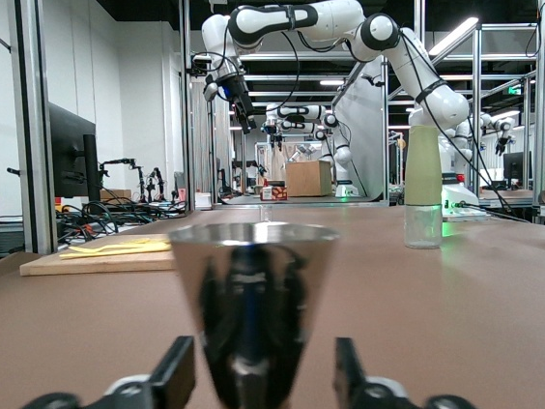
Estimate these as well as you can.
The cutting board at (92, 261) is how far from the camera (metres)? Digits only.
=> 0.592
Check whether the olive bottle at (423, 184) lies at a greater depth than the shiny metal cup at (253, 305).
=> Yes.
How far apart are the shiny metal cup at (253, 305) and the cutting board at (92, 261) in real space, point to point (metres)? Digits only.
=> 0.562
